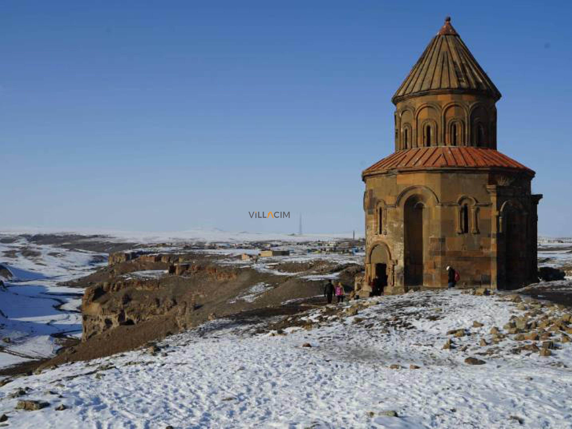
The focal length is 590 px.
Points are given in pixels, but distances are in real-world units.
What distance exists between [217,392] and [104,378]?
9.07 feet

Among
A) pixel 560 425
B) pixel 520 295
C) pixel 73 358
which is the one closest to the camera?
pixel 560 425

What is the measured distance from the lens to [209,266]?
5716 centimetres

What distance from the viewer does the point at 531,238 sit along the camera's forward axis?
25194 millimetres

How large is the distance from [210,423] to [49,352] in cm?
3635

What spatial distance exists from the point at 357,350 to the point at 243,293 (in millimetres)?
29759

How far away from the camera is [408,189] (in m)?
23.6

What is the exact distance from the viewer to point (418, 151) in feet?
80.9

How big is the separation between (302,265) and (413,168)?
109ft

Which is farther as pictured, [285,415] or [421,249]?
[421,249]

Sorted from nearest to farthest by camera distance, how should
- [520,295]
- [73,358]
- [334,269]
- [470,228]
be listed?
[520,295] < [470,228] < [73,358] < [334,269]

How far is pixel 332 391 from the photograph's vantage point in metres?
11.3

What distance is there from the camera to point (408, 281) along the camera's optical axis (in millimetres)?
23899

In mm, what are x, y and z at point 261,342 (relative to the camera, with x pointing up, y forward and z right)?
(-3564, 16487, -694)

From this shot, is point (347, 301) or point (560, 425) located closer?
point (560, 425)

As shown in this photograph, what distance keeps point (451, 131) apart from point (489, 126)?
1.92m

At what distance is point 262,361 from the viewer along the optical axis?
13.8 meters

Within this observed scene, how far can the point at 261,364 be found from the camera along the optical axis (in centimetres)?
1345

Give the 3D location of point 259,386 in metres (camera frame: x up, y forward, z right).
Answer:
(-3.42, 11.71, -0.53)

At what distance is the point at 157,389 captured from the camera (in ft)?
38.1

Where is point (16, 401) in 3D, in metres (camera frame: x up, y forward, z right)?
(-3.39, 10.55, -4.86)

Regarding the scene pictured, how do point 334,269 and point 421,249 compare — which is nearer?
point 421,249

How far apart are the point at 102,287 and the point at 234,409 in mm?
47665
